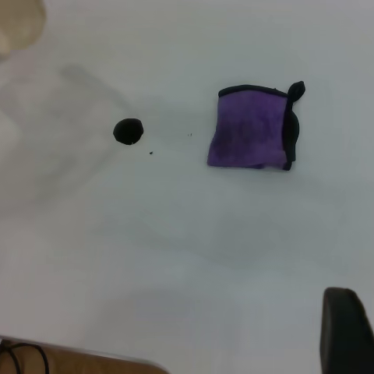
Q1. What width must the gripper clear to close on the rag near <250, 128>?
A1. 0.11 m

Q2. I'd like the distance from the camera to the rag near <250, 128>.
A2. 0.59 m

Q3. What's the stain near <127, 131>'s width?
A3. 0.04 m

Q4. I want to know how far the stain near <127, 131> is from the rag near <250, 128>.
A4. 0.16 m

